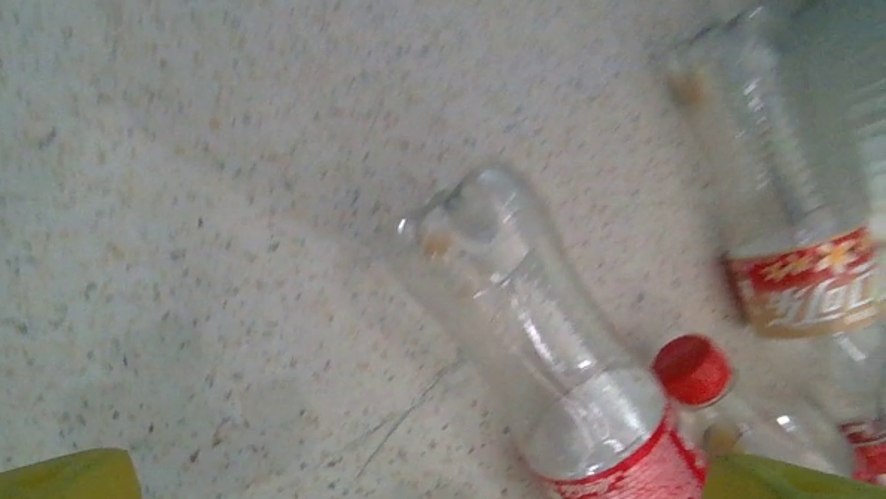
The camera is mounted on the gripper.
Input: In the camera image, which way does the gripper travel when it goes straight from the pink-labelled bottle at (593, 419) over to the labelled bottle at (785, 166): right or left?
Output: Right.
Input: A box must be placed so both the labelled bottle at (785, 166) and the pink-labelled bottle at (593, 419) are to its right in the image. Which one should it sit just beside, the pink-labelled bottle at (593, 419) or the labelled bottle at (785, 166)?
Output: The pink-labelled bottle.
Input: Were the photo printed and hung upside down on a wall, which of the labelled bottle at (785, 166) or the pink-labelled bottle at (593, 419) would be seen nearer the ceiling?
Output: The pink-labelled bottle.
